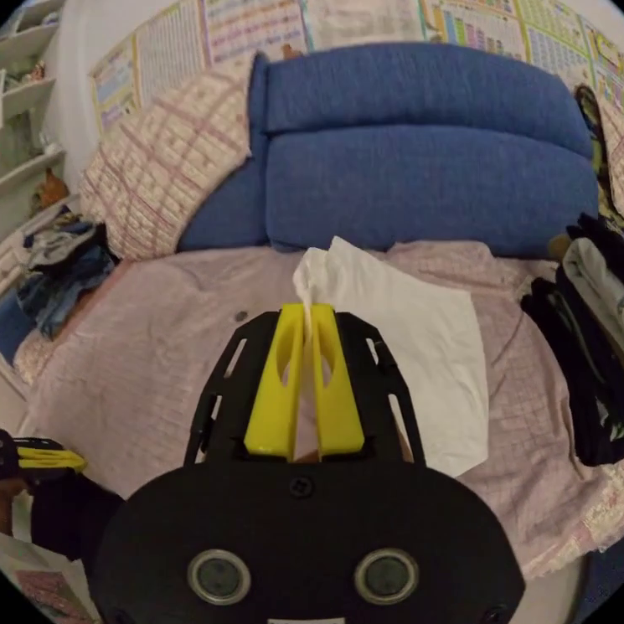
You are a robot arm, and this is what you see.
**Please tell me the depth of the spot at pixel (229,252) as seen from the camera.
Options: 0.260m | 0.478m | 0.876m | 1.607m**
0.876m

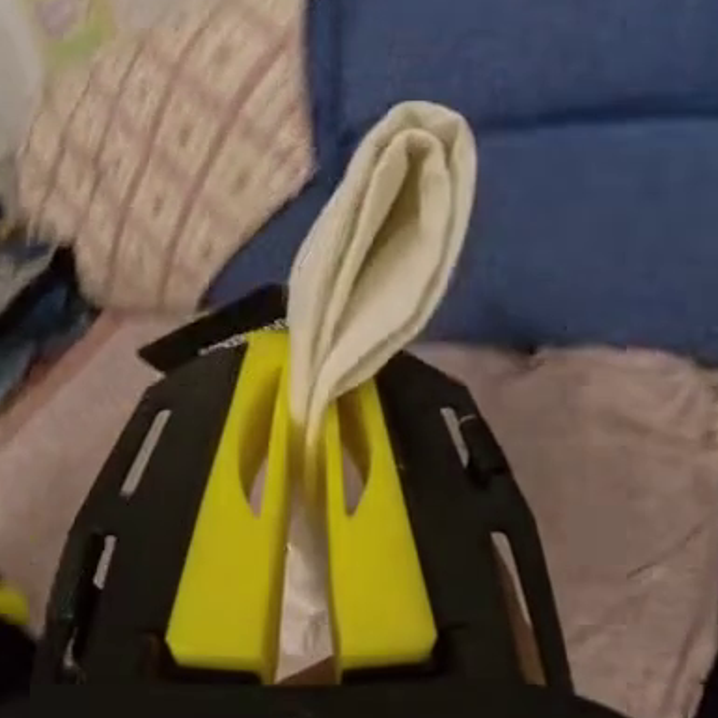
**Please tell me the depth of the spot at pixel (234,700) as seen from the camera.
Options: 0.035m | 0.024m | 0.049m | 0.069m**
0.049m

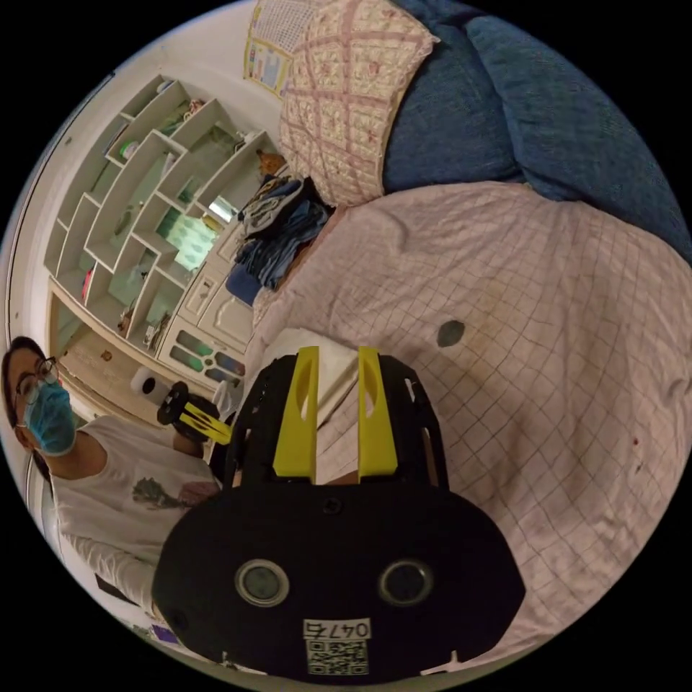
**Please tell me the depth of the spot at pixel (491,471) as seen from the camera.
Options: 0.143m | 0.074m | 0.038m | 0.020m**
0.143m

